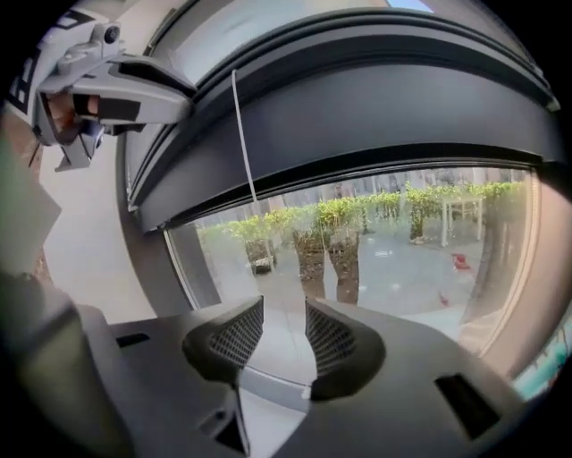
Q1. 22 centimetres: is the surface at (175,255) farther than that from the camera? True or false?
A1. true

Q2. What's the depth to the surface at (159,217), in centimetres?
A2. Roughly 24.8 centimetres from the viewpoint.

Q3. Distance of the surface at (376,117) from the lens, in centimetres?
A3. Roughly 6.5 centimetres from the viewpoint.

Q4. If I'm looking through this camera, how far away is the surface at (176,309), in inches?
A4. The surface at (176,309) sits about 13.0 inches away.

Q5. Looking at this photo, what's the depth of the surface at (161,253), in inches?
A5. 12.5 inches, roughly.

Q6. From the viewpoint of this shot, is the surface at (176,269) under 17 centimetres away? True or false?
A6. false

